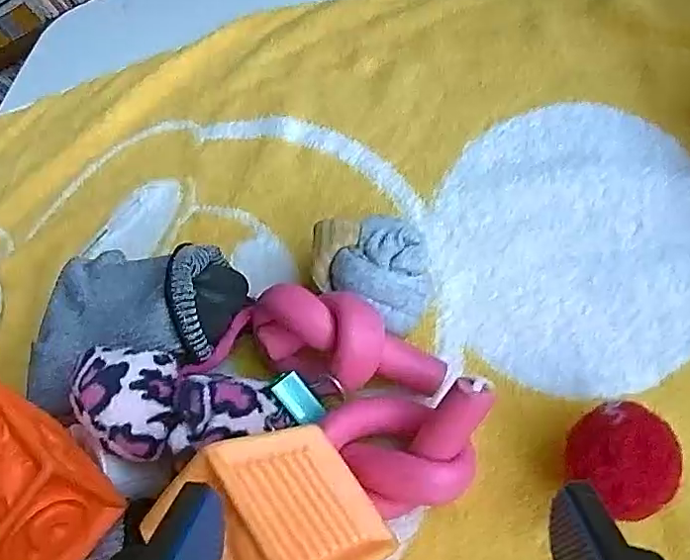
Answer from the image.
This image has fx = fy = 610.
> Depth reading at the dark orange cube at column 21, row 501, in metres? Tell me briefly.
It's roughly 0.162 m from the lens.
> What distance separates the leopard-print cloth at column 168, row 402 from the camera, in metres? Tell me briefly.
Close to 0.216 m.
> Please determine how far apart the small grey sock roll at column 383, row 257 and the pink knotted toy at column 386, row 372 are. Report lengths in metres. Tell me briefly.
Straight line: 0.044 m.
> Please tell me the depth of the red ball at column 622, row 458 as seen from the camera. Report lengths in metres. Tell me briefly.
Roughly 0.165 m.
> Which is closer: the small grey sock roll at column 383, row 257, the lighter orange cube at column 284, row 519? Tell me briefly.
Pretty sure it's the lighter orange cube.
